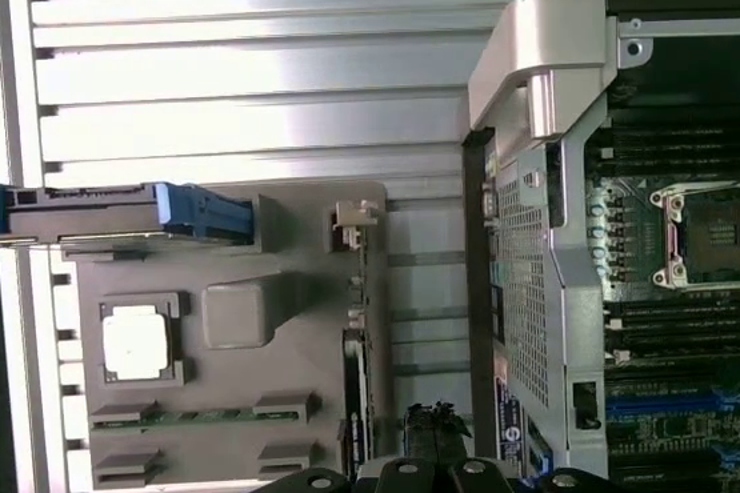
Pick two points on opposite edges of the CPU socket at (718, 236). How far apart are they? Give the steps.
Real size ≈ 7.3 cm
Endpoints: (717, 183), (719, 288)
Apparent size = sqrt((719 - 717)^2 + (288 - 183)^2) = 105 px
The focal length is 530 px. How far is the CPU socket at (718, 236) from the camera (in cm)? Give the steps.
Distance = focal length * real size / apparent size = 530 * 7.3 / 105 = 36.8 cm
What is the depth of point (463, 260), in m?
0.380
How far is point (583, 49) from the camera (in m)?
0.209
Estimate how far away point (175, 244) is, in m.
0.293
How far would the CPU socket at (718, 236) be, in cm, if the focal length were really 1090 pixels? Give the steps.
Distance = focal length * real size / apparent size = 1090 * 7.3 / 105 = 75.8 cm
